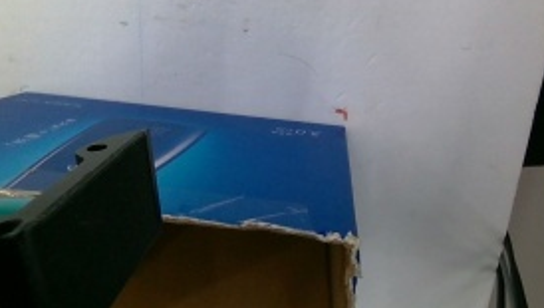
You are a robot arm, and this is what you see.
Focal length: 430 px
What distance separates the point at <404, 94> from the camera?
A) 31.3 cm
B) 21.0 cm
A
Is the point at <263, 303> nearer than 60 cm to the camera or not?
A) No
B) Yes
B
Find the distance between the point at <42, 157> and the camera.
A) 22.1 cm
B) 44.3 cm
A
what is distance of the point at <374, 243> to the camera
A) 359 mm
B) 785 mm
A
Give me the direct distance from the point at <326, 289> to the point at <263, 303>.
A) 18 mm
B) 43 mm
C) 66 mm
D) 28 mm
B
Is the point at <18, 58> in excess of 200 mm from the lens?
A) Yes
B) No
A
